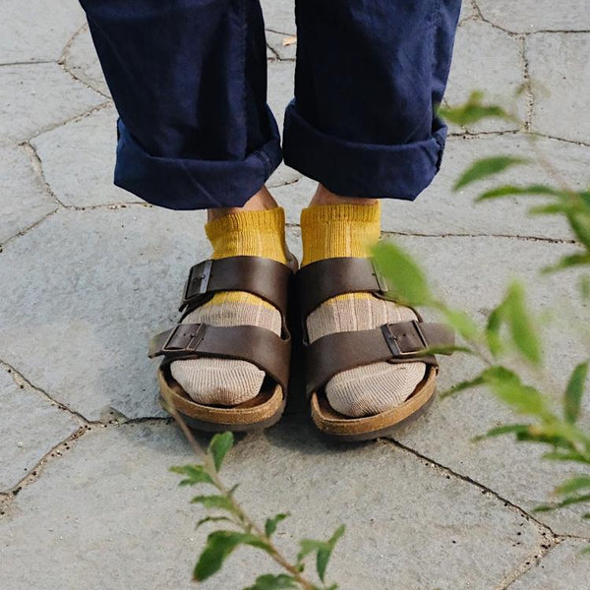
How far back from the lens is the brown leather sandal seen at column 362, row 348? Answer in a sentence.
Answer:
Relative to the camera, the brown leather sandal seen at column 362, row 348 sits at a depth of 4.1 feet.
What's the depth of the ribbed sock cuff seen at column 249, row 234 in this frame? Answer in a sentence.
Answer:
From the viewpoint of this photo, the ribbed sock cuff seen at column 249, row 234 is 4.3 feet away.
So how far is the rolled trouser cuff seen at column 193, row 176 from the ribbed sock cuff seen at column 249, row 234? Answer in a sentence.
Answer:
The estimated distance from the ribbed sock cuff seen at column 249, row 234 to the rolled trouser cuff seen at column 193, row 176 is 0.3 feet.
